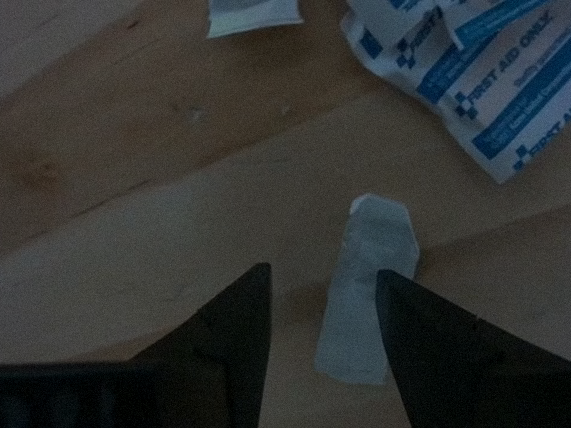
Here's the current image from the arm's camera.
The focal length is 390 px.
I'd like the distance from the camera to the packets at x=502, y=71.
8.1 centimeters
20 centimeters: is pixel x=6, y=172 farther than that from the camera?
no
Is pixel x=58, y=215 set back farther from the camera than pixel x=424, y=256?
yes
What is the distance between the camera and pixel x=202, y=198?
11.2 centimeters
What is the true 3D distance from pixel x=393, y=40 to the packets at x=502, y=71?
2.4 centimeters
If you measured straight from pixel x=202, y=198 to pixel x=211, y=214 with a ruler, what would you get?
0.5 centimeters
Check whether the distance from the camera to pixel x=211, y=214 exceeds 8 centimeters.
yes
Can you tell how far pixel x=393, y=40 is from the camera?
8.2 centimeters
